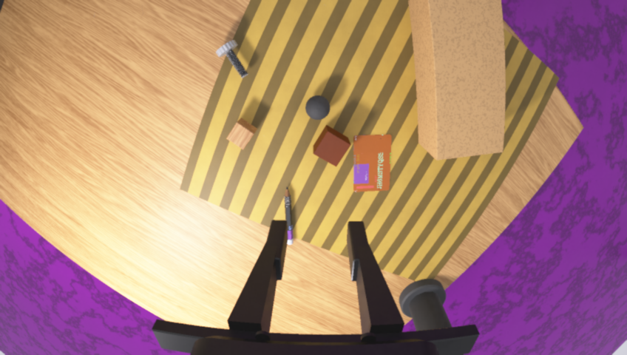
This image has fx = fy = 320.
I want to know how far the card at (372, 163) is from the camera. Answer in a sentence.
Judging by eye, the card at (372, 163) is 44.9 cm from the camera.
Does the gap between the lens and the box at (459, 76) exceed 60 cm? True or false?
False
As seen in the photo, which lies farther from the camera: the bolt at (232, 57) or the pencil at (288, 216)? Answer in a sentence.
Comparing the pencil at (288, 216) and the bolt at (232, 57), the more distant object is the pencil.
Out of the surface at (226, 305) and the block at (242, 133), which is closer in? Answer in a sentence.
In the depth comparison of the surface at (226, 305) and the block at (242, 133), the closer one is the block at (242, 133).
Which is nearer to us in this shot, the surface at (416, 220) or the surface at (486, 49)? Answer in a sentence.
For the surface at (416, 220) versus the surface at (486, 49), closer to the camera is the surface at (486, 49).
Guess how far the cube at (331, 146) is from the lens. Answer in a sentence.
The camera sees the cube at (331, 146) at a depth of 40.3 cm.
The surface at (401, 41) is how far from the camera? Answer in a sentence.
From the lens, the surface at (401, 41) is about 38.3 cm away.
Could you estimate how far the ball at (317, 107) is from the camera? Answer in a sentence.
The camera depth at the ball at (317, 107) is 38.8 cm.
